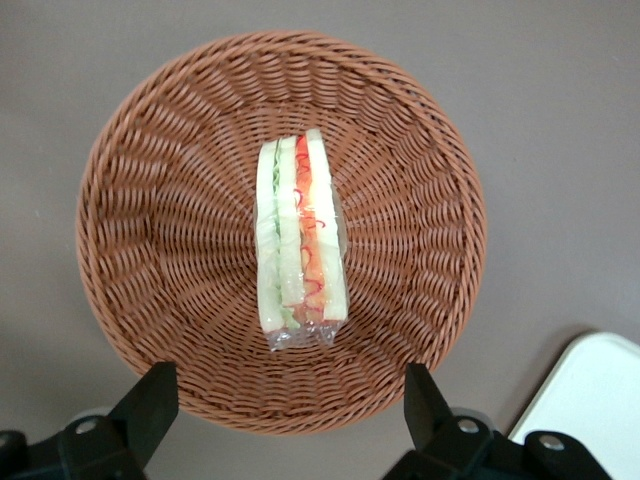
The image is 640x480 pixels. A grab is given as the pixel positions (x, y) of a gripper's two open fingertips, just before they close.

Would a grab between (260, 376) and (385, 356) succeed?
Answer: No

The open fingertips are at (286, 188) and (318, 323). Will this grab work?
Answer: No

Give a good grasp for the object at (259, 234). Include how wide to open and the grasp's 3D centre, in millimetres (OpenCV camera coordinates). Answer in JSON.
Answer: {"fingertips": [[238, 264], [365, 242]], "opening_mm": 77, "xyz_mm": [-12, 5, 232]}

